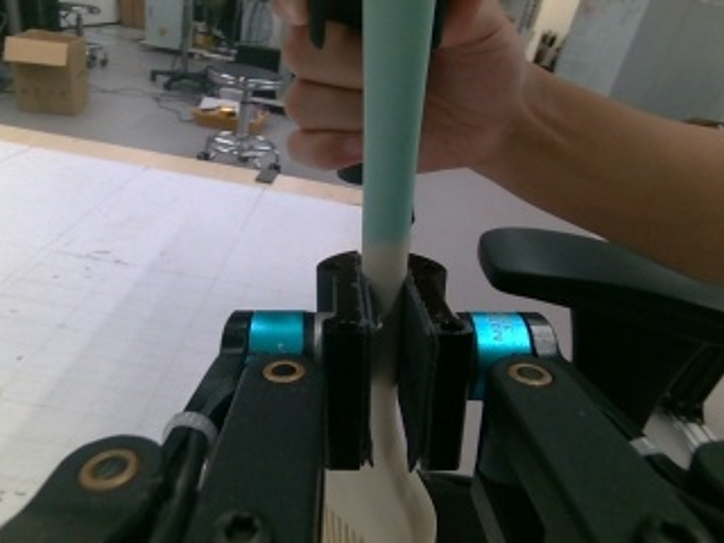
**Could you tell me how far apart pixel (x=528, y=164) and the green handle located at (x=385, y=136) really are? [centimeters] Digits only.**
19.8

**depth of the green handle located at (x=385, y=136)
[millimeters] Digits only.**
79

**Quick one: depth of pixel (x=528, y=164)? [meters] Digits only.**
0.256

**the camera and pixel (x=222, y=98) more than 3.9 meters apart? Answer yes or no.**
No

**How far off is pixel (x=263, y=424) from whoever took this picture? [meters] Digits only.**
0.060

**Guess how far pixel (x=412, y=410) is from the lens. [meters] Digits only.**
0.089

